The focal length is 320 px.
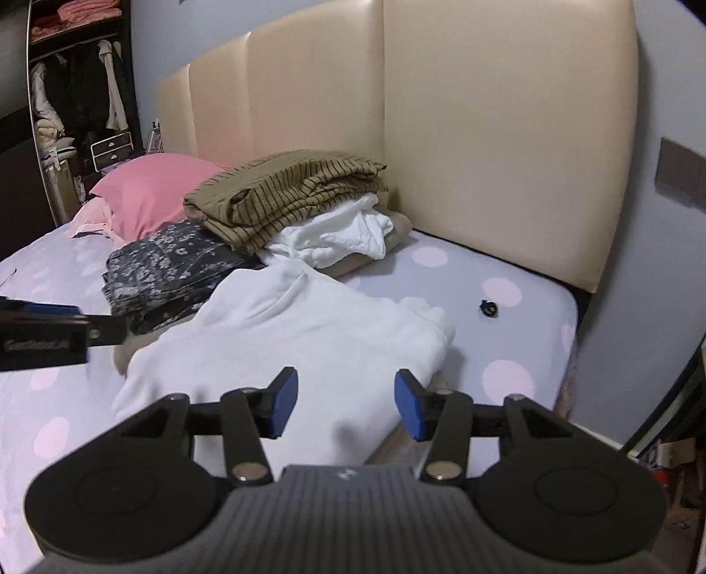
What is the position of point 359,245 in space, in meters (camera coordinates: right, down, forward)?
(0.020, -0.084, 0.519)

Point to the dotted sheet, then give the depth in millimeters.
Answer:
(508, 283), 531 millimeters

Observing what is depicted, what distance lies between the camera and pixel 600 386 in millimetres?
612

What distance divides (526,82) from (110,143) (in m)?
2.649

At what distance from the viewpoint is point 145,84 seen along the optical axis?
156.5cm

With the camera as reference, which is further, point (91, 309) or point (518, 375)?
point (91, 309)

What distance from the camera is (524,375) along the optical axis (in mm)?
367

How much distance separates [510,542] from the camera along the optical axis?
0.037 meters

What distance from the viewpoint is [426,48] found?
468 millimetres

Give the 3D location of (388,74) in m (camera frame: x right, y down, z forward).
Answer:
(0.083, -0.448, 0.548)

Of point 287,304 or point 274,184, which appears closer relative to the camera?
point 287,304

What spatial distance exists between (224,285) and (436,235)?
0.465 metres

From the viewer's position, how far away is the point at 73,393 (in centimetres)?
34.8

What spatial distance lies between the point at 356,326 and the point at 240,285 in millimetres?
137

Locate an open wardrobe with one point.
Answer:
[75, 111]

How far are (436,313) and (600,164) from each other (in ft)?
1.252

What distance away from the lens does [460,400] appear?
0.092 metres

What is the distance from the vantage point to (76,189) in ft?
5.840

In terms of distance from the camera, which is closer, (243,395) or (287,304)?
(243,395)
